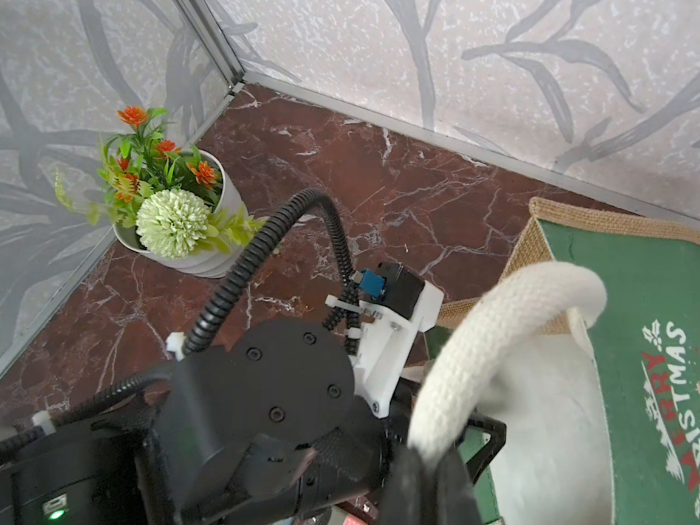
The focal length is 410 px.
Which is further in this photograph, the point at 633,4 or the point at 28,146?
the point at 28,146

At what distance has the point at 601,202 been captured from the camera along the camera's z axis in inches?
18.91

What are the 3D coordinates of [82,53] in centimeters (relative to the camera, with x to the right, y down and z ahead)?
(-35.1, -26.4, 60.5)

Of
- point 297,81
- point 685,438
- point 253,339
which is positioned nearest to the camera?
point 253,339

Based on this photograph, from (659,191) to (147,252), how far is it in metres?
0.609

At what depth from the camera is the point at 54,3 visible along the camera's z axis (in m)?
0.560

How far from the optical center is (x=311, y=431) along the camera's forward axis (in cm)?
18.3

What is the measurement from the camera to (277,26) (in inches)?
24.56

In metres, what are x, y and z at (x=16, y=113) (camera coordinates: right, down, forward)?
(-0.406, -0.176, 0.581)

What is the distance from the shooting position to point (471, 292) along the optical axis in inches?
18.96

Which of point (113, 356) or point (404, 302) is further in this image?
point (113, 356)

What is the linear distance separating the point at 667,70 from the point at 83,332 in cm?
74.1

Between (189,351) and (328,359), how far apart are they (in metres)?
0.059

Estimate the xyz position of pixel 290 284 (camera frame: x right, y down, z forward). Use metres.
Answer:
(-0.071, 0.025, 0.552)

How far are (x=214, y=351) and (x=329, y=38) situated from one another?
51.3 cm

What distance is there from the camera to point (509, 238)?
19.44 inches

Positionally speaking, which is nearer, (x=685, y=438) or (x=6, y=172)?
(x=685, y=438)

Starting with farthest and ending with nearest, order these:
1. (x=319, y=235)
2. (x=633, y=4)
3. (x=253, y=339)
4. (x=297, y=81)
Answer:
(x=297, y=81)
(x=319, y=235)
(x=633, y=4)
(x=253, y=339)

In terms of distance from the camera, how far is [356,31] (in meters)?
0.539

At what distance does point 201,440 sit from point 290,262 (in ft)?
1.317

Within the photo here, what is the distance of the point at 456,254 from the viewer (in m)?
0.505

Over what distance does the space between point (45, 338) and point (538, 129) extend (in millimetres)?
689

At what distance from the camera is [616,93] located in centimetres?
39.1
